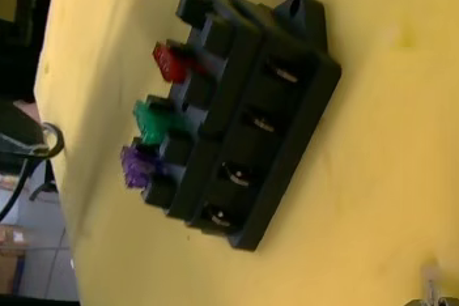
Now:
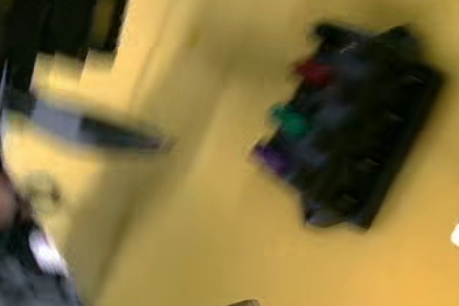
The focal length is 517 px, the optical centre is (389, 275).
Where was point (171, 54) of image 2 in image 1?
out of view
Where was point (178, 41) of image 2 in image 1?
out of view
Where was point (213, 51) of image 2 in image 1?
[163, 1]
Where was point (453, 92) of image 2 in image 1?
[343, 92]
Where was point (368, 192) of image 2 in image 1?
[248, 207]
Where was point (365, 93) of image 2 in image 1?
[224, 96]
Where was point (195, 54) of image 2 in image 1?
[151, 2]
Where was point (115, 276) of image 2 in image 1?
[87, 235]
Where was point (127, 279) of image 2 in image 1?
[93, 241]
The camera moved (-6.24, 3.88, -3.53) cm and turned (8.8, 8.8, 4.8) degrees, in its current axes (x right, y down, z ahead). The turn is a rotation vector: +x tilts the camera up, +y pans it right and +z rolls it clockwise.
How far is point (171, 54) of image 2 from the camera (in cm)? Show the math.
Same point in image 1: out of view, so can't triangulate
Depth ≈ 31.5 cm
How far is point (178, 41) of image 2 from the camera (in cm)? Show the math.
Same point in image 1: out of view, so can't triangulate
Depth ≈ 31.3 cm
